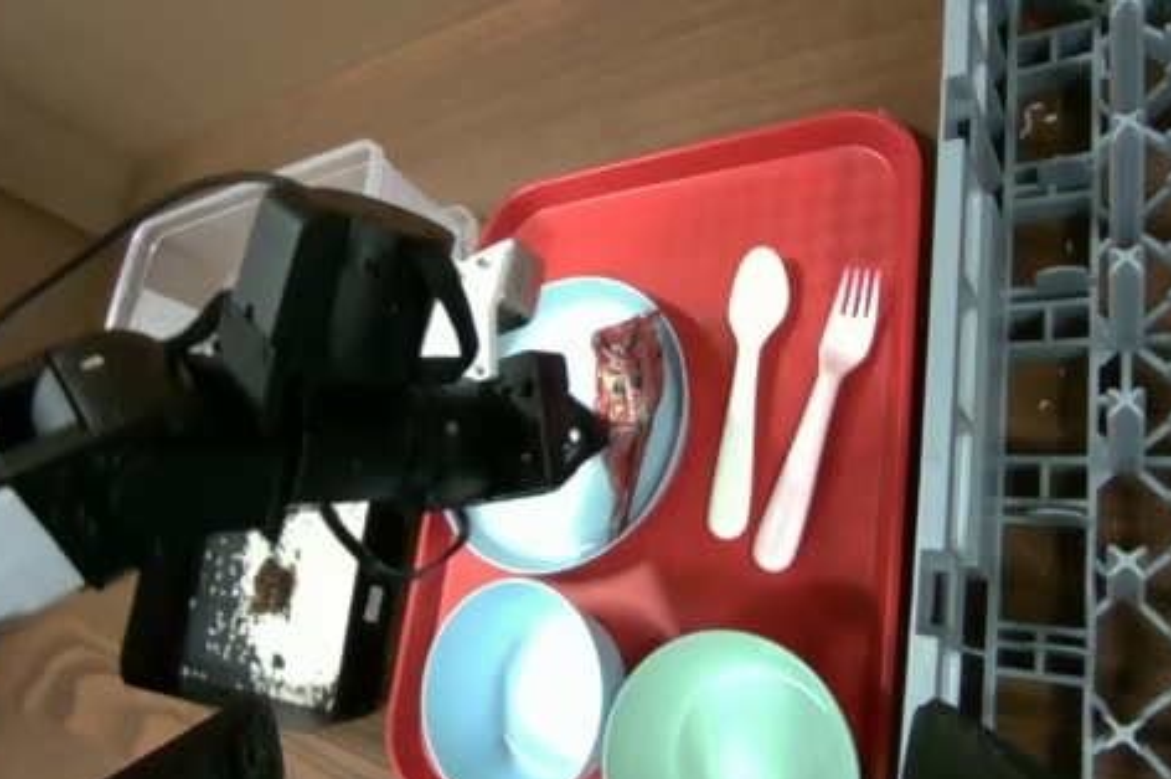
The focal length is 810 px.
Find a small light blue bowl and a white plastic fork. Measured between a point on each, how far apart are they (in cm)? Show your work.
Small light blue bowl: at (527, 661), depth ≈ 46.7 cm
White plastic fork: at (852, 326), depth ≈ 40.6 cm
Gap in the image plane ≈ 25.1 cm
Depth gap = 46.7 − 40.6 = 6.1 cm
Distance = √(gap in the image plane² + depth gap²) = √(25.1² + 6.1²) = 25.8 cm
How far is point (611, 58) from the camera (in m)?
0.572
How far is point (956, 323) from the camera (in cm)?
29.2
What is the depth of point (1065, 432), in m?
0.347
